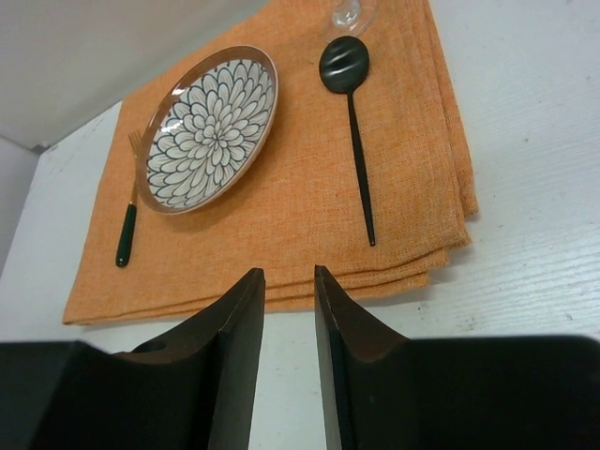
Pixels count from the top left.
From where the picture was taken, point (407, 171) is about 10.7 inches away.
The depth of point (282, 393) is 11.1 inches.
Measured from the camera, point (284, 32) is 16.7 inches away.
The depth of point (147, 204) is 15.6 inches.
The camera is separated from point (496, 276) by 9.2 inches.
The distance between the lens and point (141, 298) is 15.0 inches.
